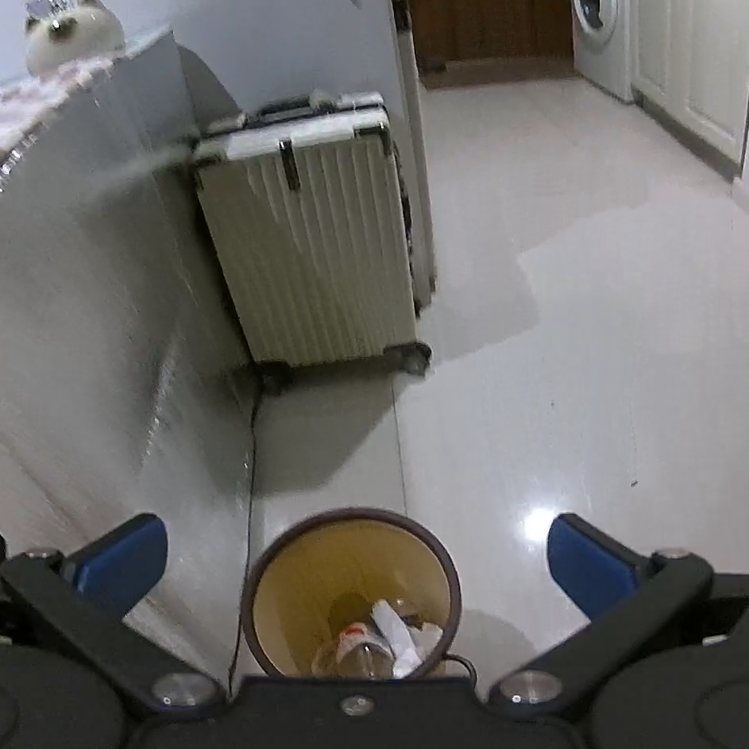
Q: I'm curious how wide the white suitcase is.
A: 34.0 cm
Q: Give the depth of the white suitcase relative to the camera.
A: 95.5 cm
